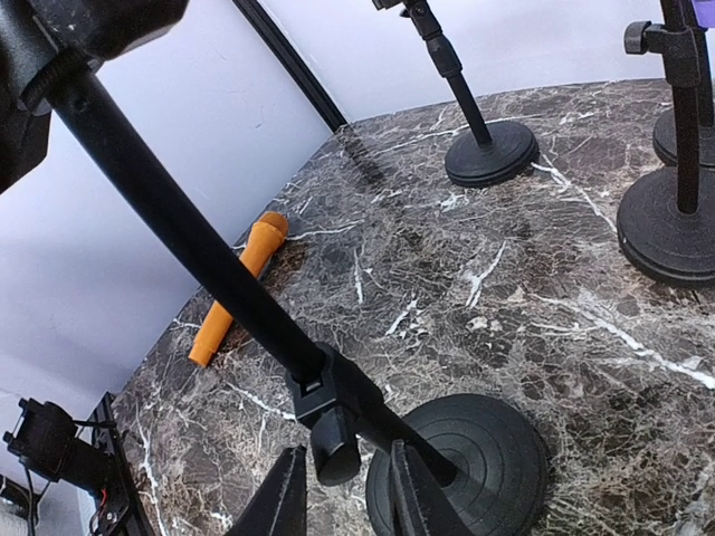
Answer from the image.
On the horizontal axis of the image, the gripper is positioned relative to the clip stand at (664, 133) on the left.
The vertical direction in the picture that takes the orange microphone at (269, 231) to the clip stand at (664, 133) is up.
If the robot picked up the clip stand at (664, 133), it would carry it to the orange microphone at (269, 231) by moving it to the left in the frame.
